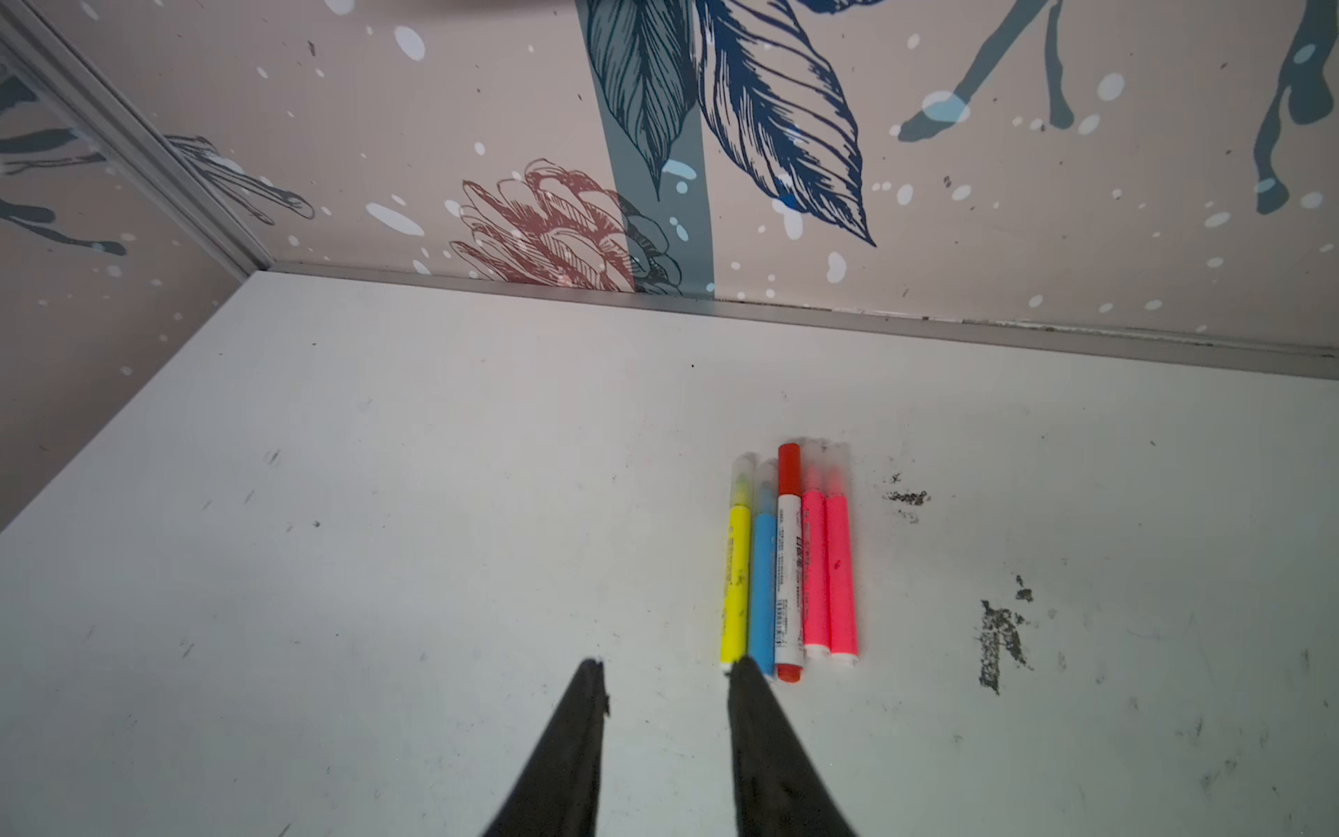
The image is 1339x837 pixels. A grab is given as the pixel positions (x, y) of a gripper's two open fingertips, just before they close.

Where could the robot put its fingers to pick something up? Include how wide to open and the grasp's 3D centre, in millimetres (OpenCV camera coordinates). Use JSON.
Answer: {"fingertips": [[720, 539], [858, 555]], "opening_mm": 90, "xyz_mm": [81, 86, 318]}

